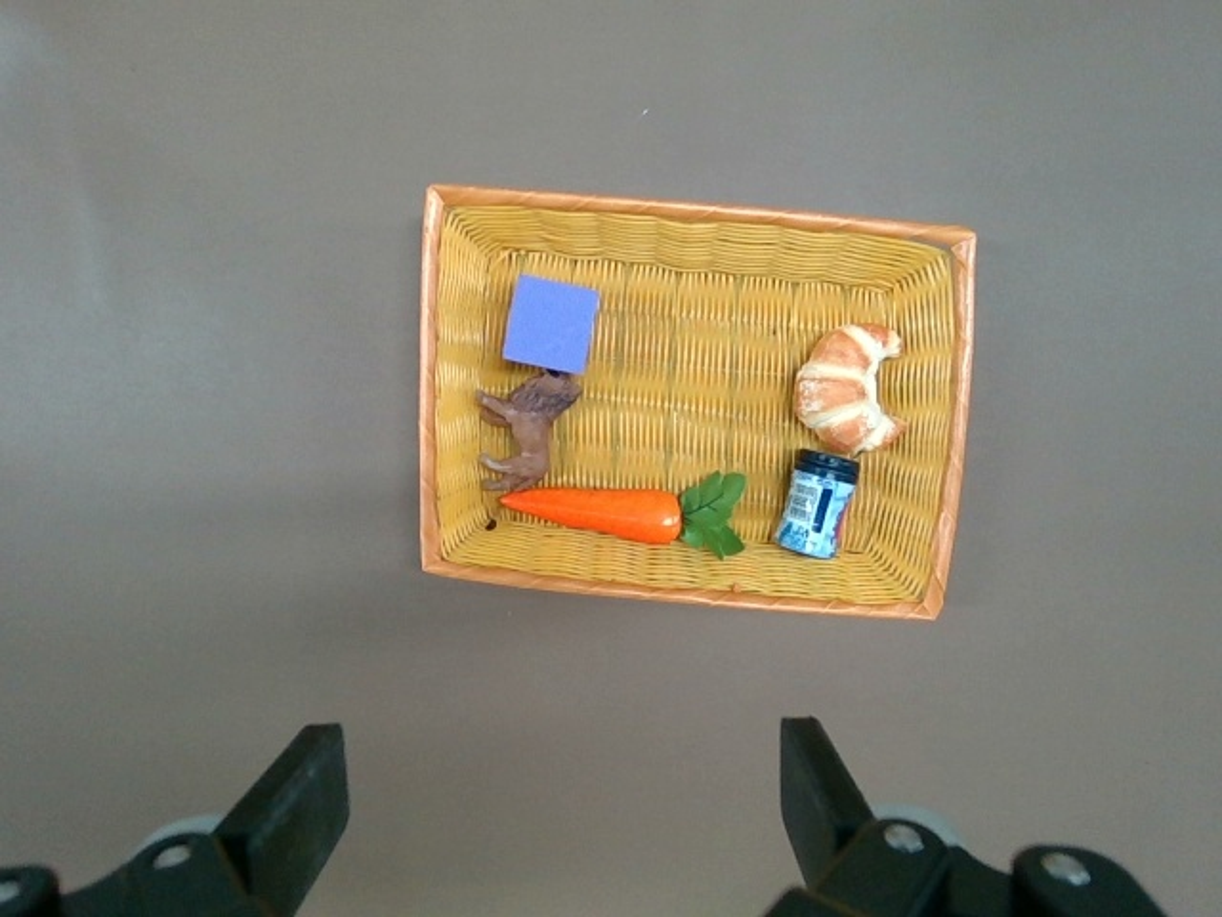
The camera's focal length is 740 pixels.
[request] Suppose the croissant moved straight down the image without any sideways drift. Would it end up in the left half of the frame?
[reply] no
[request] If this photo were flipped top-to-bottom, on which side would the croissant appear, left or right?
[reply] right
